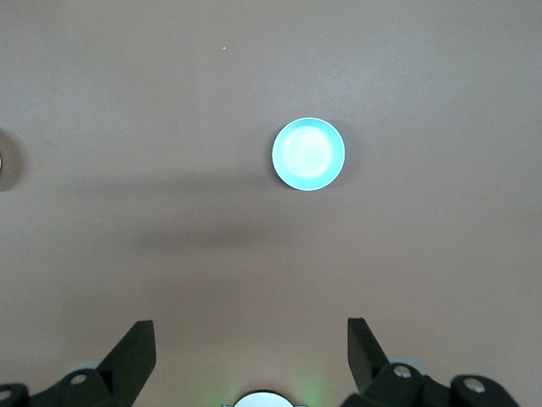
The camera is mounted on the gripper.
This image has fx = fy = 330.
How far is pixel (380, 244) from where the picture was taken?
62.2 cm.
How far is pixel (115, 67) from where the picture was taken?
56.9 cm.
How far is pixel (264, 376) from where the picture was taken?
70.4 cm.
